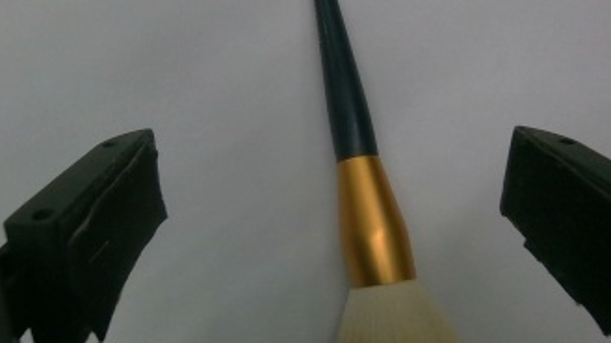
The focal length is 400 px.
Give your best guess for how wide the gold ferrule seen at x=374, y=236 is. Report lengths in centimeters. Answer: 2.4 centimeters
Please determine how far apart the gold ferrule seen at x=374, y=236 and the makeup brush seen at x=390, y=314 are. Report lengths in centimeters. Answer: 2.8 centimeters
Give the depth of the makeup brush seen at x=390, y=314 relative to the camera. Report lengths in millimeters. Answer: 147 millimeters
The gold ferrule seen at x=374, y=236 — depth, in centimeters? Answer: 15.3 centimeters
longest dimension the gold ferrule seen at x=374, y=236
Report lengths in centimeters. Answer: 4.7 centimeters
